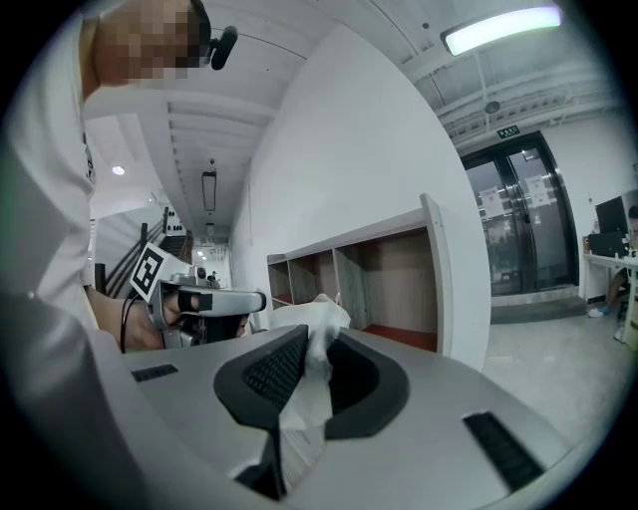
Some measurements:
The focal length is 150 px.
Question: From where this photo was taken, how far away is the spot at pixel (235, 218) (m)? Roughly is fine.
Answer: 3.03 m.

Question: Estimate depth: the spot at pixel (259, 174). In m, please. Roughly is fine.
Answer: 1.53 m.

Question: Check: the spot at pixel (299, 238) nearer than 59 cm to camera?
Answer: Nope.

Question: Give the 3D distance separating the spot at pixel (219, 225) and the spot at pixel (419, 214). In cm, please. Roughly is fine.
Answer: 505 cm.

